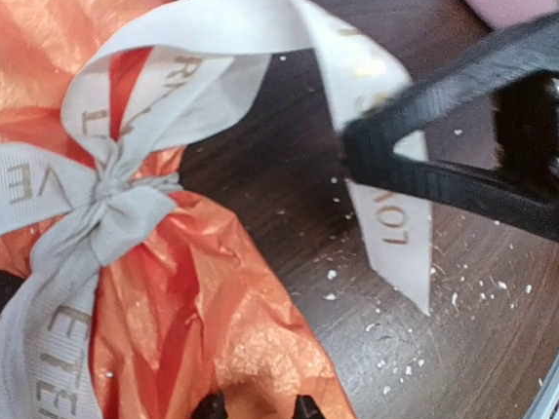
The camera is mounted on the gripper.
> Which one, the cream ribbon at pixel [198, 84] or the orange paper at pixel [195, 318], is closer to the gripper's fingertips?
orange paper
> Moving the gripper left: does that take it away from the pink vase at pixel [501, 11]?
Yes.
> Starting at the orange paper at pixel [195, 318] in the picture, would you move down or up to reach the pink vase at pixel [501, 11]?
up
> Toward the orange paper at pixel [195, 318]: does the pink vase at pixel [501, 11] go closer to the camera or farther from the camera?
closer
